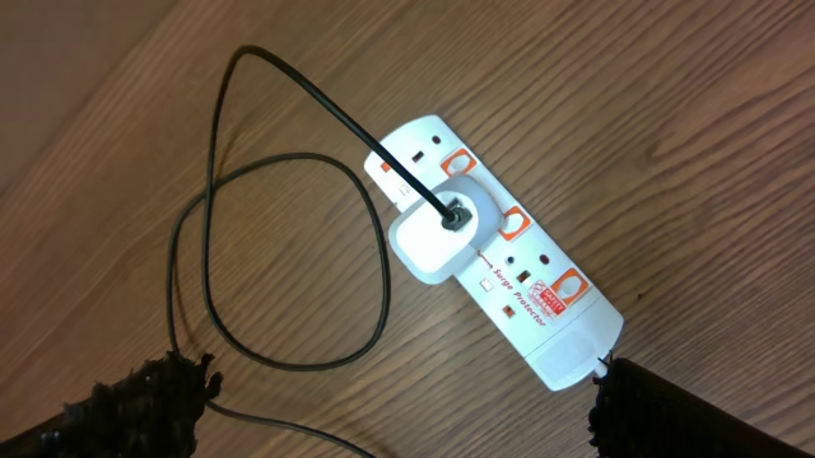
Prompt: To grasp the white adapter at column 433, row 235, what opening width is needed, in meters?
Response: 0.046m

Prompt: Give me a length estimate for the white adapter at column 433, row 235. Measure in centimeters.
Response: About 6.7cm, I think.

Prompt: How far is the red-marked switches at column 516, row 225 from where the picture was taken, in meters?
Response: Close to 0.273m.

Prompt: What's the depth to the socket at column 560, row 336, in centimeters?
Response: About 26.0cm.

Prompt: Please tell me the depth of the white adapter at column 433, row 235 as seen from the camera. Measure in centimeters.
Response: It's about 25.1cm away.

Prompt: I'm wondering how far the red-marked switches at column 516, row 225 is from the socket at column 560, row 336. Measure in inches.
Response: Roughly 3.0in.

